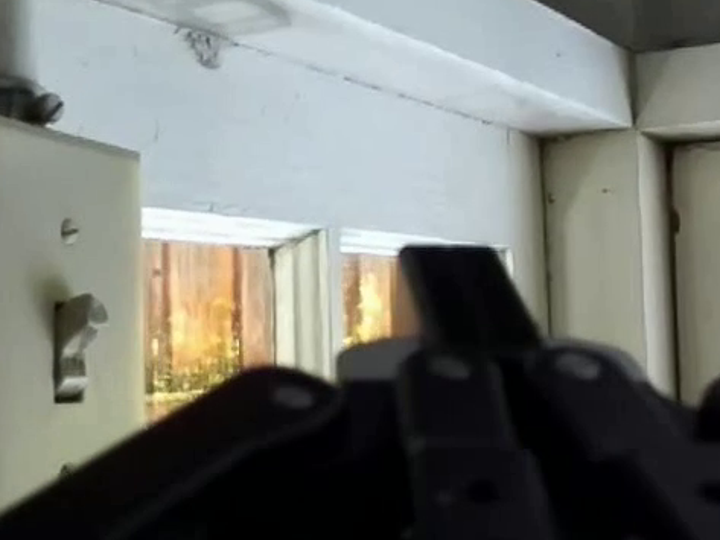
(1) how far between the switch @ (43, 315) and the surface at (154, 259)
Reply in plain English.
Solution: Taking depth into account, the switch @ (43, 315) and the surface at (154, 259) are 142 mm apart.
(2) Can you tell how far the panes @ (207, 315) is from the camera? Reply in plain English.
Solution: The panes @ (207, 315) lies at roughly 434 mm from the camera.
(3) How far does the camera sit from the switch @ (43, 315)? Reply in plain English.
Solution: In this image, the depth of the switch @ (43, 315) is roughly 263 mm.
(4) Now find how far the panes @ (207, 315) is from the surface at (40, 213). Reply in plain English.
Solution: The distance separating the surface at (40, 213) and the panes @ (207, 315) is roughly 173 mm.
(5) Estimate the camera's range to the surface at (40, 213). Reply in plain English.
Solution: The range from the camera to the surface at (40, 213) is 265 mm.
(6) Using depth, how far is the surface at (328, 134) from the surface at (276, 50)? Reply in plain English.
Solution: Taking depth into account, the surface at (328, 134) and the surface at (276, 50) are 52 mm apart.
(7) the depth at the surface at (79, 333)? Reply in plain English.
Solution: The depth of the surface at (79, 333) is 266 mm.
